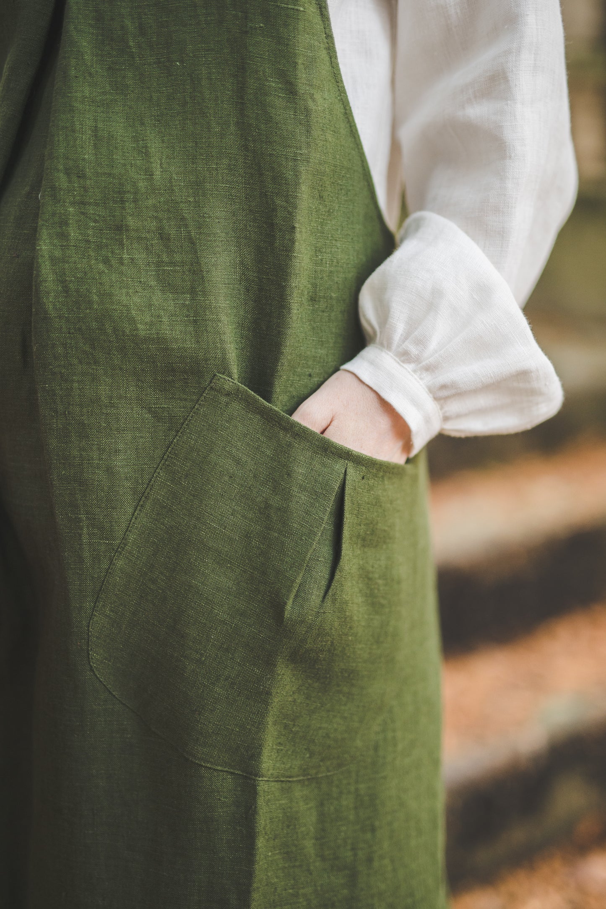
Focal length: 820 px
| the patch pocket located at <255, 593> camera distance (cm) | 49 |
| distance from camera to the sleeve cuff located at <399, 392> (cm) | 50 |
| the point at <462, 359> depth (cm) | 50 |
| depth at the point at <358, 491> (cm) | 49 |
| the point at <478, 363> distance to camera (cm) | 50 |
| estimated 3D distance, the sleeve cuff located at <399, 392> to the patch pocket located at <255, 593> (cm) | 15 |
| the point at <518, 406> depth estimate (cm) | 53 |
